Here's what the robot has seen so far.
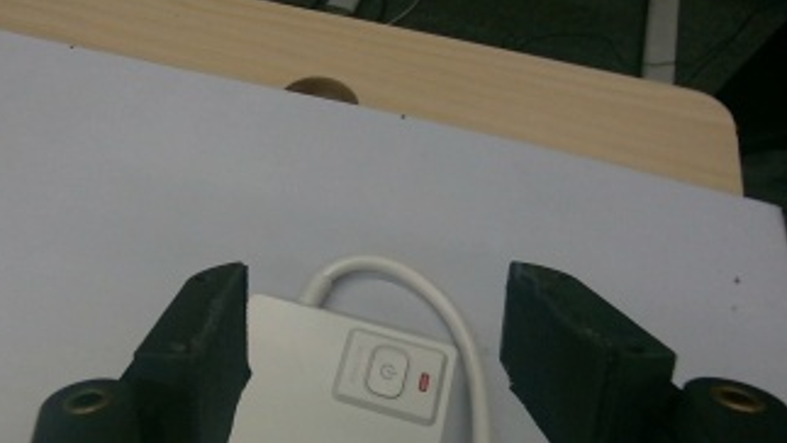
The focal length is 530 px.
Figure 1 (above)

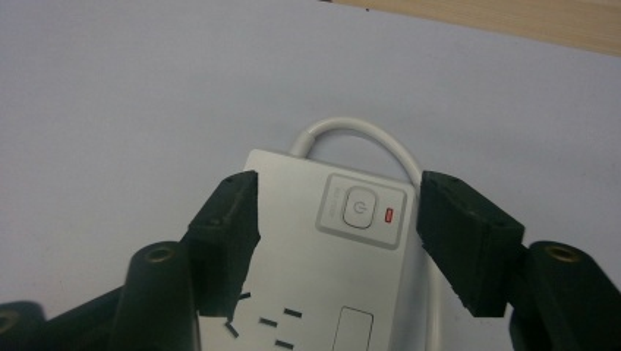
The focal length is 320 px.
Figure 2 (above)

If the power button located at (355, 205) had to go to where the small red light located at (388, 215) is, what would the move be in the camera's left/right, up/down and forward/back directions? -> Right by 15 millimeters / down by 5 millimeters / back by 2 millimeters
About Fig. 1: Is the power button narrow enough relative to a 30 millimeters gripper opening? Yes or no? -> Yes
